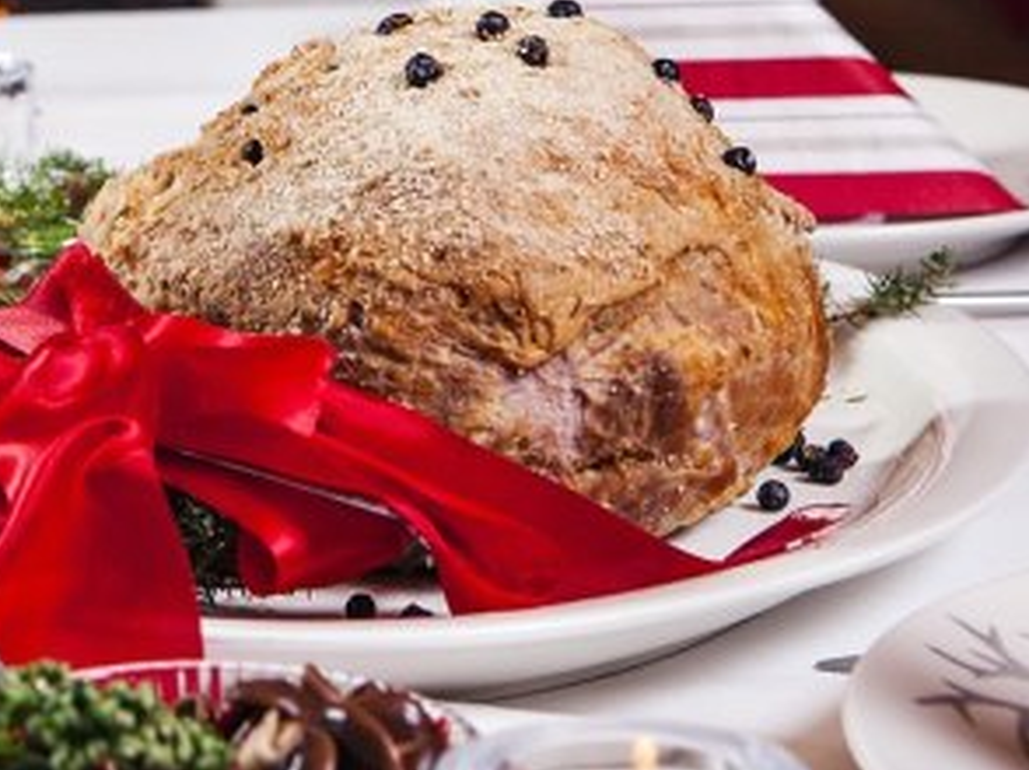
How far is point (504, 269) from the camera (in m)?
0.837
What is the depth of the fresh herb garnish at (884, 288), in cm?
97.0
